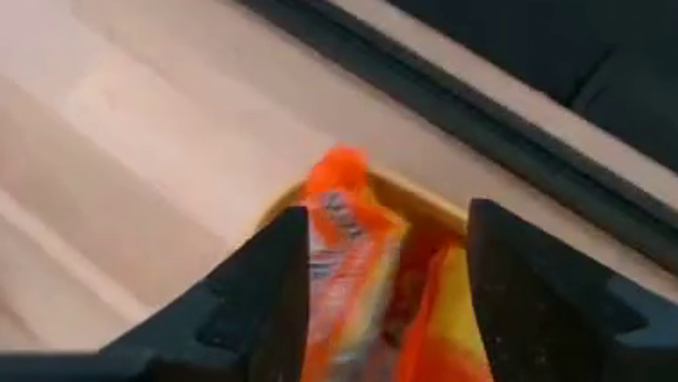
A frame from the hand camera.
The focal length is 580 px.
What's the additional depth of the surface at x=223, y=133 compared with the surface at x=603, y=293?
The gap is 21.4 centimeters.
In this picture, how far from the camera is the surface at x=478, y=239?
Estimated at 9.6 centimeters.
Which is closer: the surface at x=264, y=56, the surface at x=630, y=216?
Going with the surface at x=630, y=216.
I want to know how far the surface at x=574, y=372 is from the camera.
Maybe 6.8 centimeters.
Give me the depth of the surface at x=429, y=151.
26.9 centimeters or so.
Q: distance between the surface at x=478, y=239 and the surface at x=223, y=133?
Approximately 20.8 centimeters.
